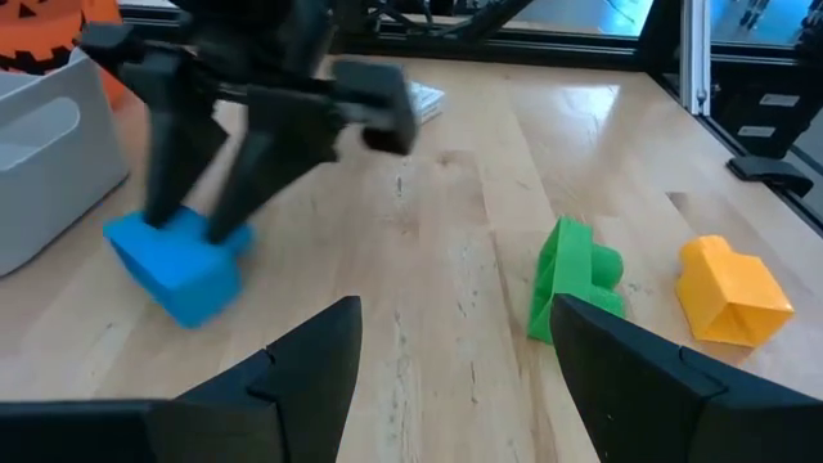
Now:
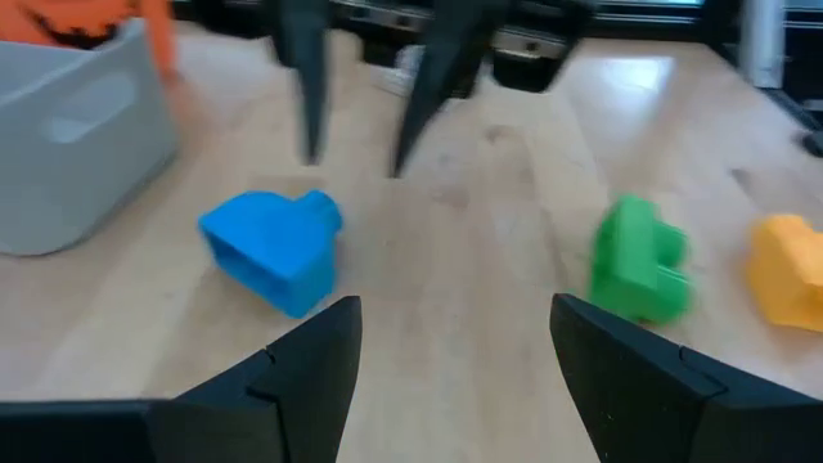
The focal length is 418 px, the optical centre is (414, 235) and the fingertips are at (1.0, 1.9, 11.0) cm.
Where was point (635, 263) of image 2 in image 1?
[570, 284]
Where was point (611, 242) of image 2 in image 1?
[551, 264]
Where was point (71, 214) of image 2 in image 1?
[20, 235]
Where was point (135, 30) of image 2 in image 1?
[81, 56]
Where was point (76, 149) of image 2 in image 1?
[23, 174]
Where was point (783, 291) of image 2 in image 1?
[707, 309]
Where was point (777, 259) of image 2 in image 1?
[705, 278]
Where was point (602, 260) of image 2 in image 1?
[544, 282]
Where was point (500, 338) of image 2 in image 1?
[445, 360]
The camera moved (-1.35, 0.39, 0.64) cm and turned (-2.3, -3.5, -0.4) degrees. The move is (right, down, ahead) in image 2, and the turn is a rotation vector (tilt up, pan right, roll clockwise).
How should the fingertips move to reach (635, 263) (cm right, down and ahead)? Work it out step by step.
In image 1: (570, 284)
Lens distortion: small
With the camera's turn undone = (570, 284) rotated by (2.3, 3.5, 0.4) degrees = (599, 269)
Disparity in x = 599 - 635 = -36 px
Pixels from centre = 599 - 414 = 185 px
Depth = (focal length * move right - pixels from centre * move ahead) / disparity = (418 * (-1.35) - 185 * 0.64) / (-36) = (-564.3 - 118.4) / (-36) = -682.7 / (-36) = 19.0 cm
Right of the camera = (x - centre x) * depth / focal length = (635 - 414) * 19.0 / 418 = 10.0 cm
Down from the camera = (y - centre y) * depth / focal length = (263 - 235) * 19.0 / 418 = 1.3 cm
Offset = (right, down, depth) - fingertips = (10.0, 1.3, 19.0) - (1.0, 1.9, 11.0) = (9.0, -0.6, 8.0) cm
Between the fingers? no
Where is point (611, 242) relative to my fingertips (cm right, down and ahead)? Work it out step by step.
In image 1: (551, 264)
Lens distortion: small
With the camera's turn undone = (551, 264) rotated by (2.3, 3.5, 0.4) degrees = (579, 249)
Disparity in x = 579 - 611 = -32 px
Pixels from centre = 579 - 414 = 165 px
Depth = (focal length * move right - pixels from centre * move ahead) / disparity = (418 * (-1.35) - 165 * 0.64) / (-32) = (-564.3 - 105.6) / (-32) = -669.9 / (-32) = 20.9 cm
Right of the camera = (x - centre x) * depth / focal length = (611 - 414) * 20.9 / 418 = 9.8 cm
Down from the camera = (y - centre y) * depth / focal length = (242 - 235) * 20.9 / 418 = 0.3 cm
Offset = (right, down, depth) - fingertips = (9.8, 0.3, 20.9) - (1.0, 1.9, 11.0) = (8.8, -1.6, 9.9) cm
Between the fingers? no
